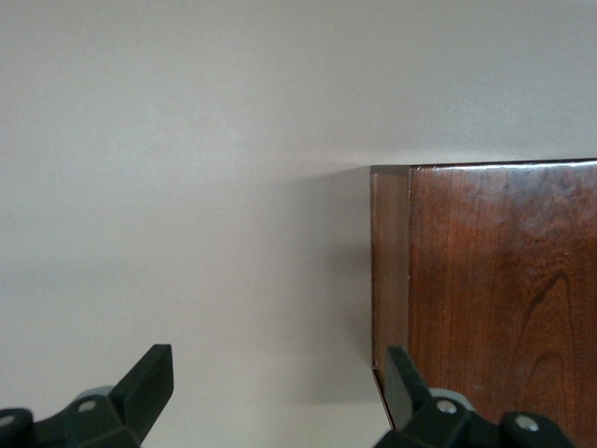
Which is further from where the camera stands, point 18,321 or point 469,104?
point 18,321

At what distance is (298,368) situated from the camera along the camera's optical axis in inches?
24.26

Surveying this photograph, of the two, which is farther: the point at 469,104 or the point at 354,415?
the point at 354,415

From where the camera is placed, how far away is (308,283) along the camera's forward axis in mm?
591

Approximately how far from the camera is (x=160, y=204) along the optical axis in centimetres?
57.1

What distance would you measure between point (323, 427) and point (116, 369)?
1.227 feet

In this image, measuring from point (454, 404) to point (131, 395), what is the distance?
10.0 cm

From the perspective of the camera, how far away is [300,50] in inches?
20.97

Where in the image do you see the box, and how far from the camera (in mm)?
(505, 290), 371 mm

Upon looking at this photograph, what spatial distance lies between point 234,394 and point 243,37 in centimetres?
57.8

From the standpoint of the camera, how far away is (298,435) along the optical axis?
63.8cm

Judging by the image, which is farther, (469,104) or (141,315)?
(141,315)

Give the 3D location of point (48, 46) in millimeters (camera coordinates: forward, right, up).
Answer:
(533, -375, 270)

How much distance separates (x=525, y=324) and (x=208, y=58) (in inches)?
21.21

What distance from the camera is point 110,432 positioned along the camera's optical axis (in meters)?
0.089

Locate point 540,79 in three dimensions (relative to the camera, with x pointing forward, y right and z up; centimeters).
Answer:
(53.9, 36.0, 22.3)

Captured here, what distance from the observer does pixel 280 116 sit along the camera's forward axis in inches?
21.58

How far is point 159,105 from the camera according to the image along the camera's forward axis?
0.546 m
